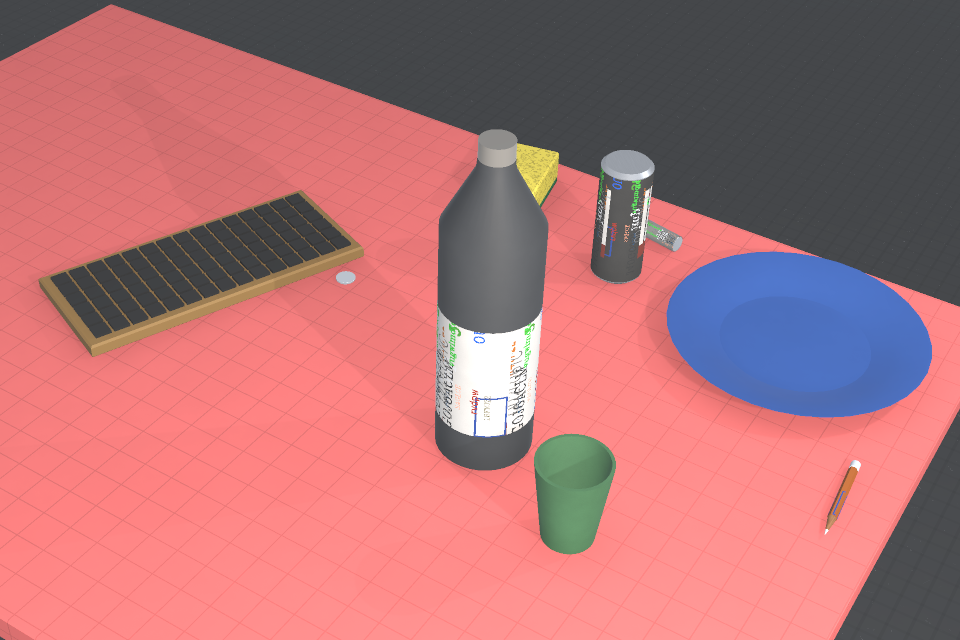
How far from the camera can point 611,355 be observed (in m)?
1.373

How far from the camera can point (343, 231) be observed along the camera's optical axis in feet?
4.907

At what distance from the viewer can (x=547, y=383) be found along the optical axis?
52.64 inches

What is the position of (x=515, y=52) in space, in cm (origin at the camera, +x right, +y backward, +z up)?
(8.8, -350.3, 66.1)

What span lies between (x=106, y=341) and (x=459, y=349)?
38.1 cm

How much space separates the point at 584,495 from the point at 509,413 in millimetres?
124

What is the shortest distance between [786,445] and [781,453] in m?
0.012

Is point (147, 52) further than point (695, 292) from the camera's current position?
Yes

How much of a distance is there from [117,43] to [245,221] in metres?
0.470

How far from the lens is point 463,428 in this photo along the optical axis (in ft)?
3.995

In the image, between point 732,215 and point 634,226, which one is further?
point 732,215

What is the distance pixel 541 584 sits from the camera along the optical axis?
3.753 ft

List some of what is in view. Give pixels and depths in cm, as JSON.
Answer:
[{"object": "bottle", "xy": [489, 311], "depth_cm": 113.3}, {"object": "cup", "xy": [568, 507], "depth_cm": 112.6}]

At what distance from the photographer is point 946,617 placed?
7.034ft

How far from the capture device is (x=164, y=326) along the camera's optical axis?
137.4 cm

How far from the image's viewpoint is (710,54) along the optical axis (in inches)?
138.92

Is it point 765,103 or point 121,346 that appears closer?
point 121,346

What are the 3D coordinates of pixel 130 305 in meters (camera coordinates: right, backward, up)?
(-0.341, -1.381, 0.014)
